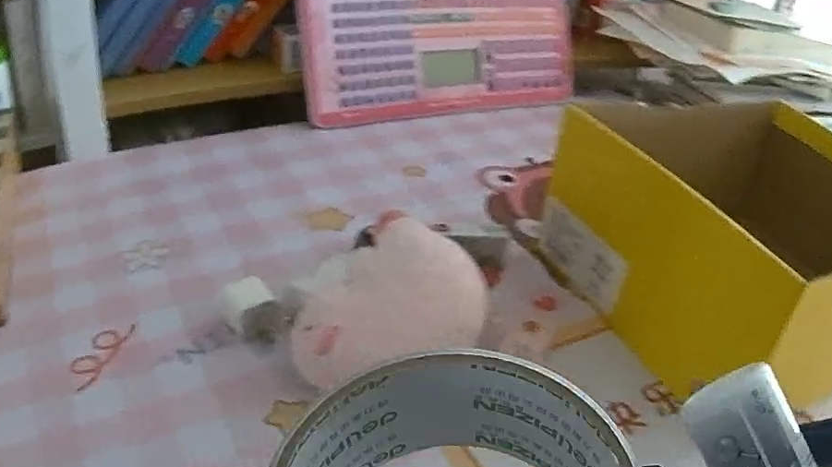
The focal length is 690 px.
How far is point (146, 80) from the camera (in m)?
0.62
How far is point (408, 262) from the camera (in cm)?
35.9
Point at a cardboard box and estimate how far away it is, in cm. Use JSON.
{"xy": [729, 236], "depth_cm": 34.5}
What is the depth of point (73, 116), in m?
0.54
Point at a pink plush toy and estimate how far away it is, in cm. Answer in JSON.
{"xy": [405, 294], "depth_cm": 35.4}
